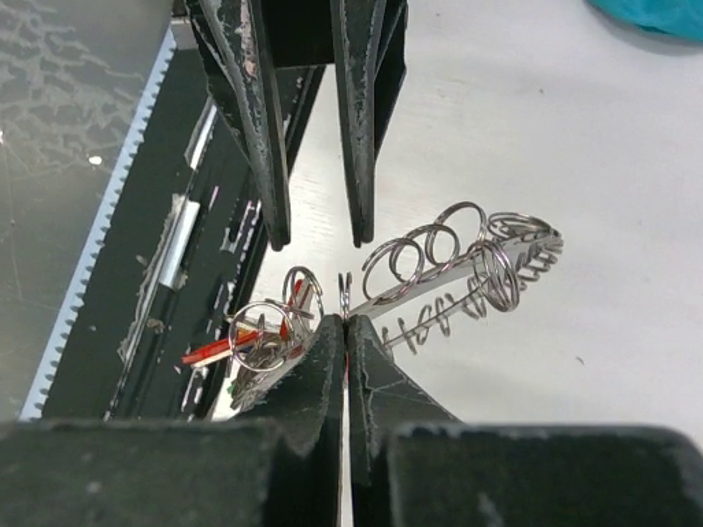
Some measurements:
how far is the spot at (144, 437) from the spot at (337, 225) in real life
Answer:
roughly 38 centimeters
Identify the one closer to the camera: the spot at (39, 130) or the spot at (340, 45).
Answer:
The spot at (340, 45) is the nearer one.
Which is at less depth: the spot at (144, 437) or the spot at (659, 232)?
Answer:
I'd say the spot at (144, 437).
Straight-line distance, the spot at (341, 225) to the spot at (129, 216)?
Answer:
It comes to 17 centimeters.
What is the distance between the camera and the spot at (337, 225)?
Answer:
Close to 42 centimeters.
